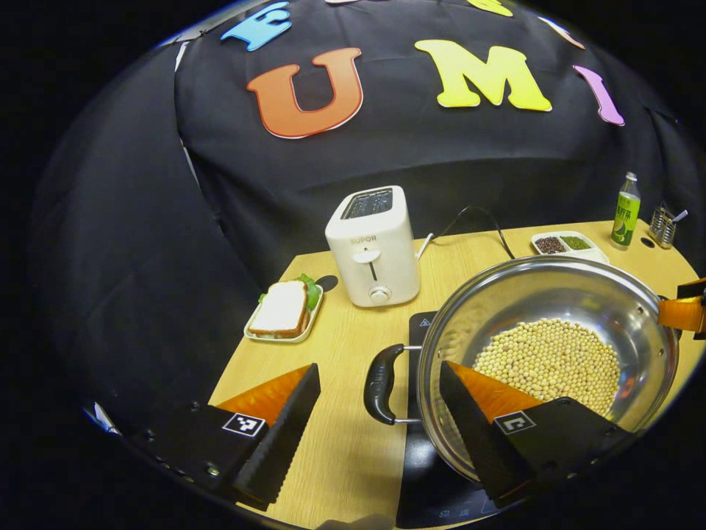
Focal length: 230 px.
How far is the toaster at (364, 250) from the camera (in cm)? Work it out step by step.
Physical size ≈ 10.8 cm
Edge pixels: (334, 257), (413, 241)
Size in the image = √((413 - 334)² + (257 - 241)²) = 81 px
Distance from the camera = focal length · physical size / size in the image = 230 · 10.8 / 81 = 30.7 cm
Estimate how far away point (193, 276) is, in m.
0.456
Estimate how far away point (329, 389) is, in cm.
25.1
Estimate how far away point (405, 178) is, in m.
0.501
